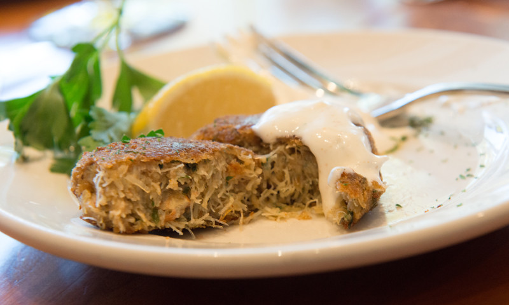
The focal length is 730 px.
How long do you think the second crab cake piece located at (165, 184) is? Measure in centimeters. No need to be exact. Format: JSON Answer: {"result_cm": 6}
What is the depth value of the lemon wedge? Measure in centimeters. No need to be exact. Format: JSON Answer: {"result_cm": 29}
what is distance between the second crab cake piece located at (165, 184) and the fork tines located at (298, 67)
Measure in centimeters. No need to be exact. Format: JSON Answer: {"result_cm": 15}
